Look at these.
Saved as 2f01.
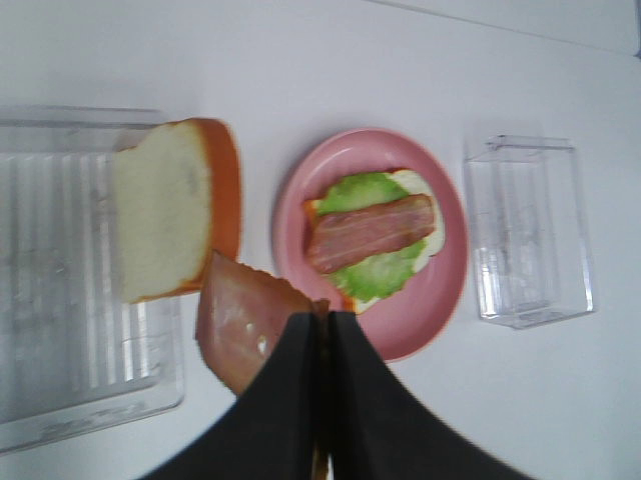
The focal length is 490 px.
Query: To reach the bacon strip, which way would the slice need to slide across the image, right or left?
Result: right
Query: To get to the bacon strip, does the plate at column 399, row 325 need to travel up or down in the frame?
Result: up
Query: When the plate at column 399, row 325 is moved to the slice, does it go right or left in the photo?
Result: left
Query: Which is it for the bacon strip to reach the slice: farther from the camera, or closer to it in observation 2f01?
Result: closer
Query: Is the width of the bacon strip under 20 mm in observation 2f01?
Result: no
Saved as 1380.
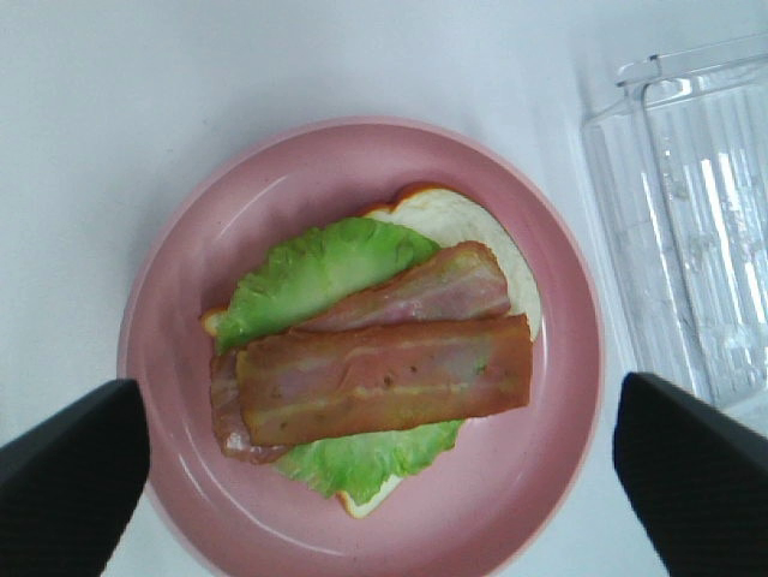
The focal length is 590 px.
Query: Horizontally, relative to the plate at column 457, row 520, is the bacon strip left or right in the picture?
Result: left
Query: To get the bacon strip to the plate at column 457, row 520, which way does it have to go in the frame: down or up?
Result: down
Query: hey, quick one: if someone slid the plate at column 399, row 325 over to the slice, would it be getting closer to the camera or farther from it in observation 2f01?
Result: closer
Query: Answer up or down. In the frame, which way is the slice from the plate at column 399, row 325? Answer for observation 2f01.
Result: up
